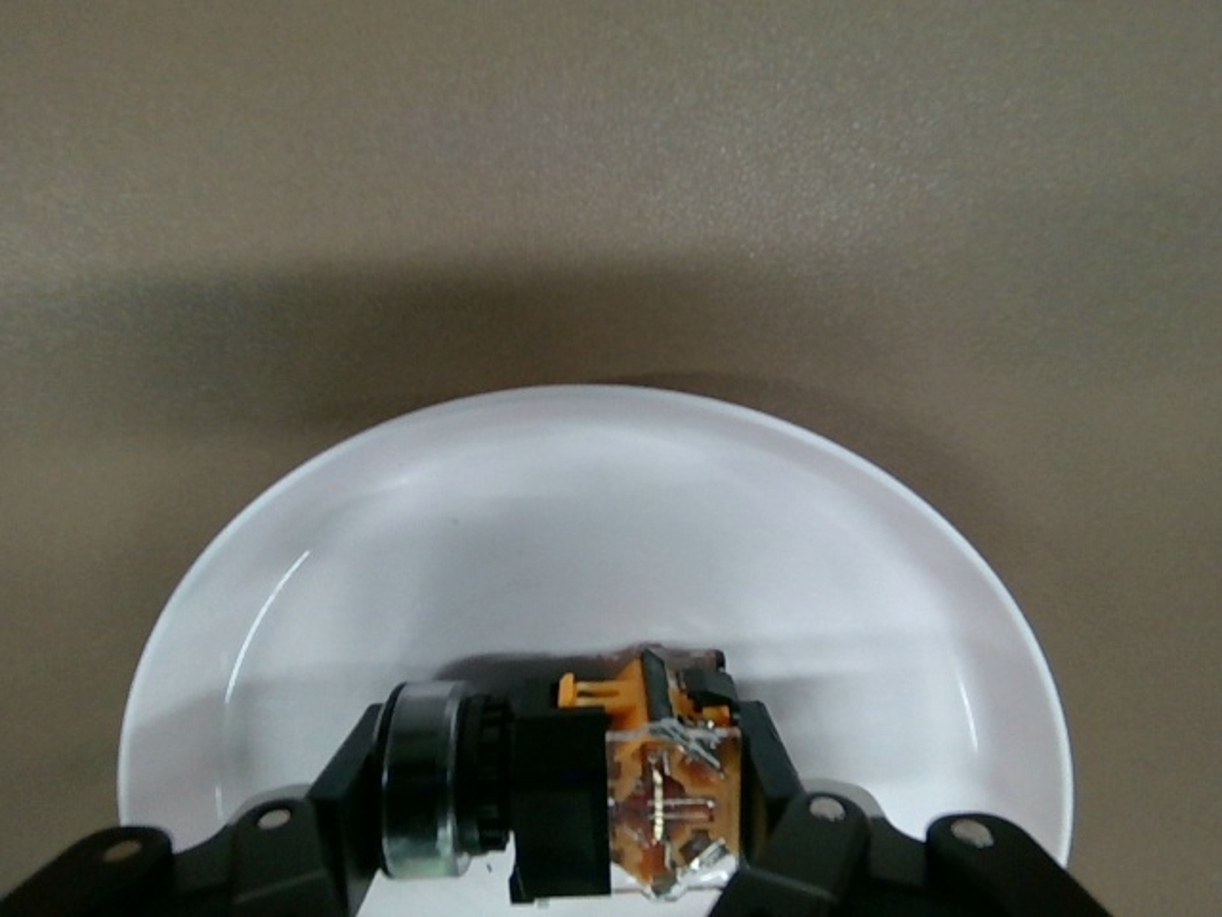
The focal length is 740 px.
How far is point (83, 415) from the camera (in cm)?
14.4
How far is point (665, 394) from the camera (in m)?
0.130
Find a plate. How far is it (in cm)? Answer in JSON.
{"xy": [569, 520], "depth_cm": 14.3}
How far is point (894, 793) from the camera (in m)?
0.158
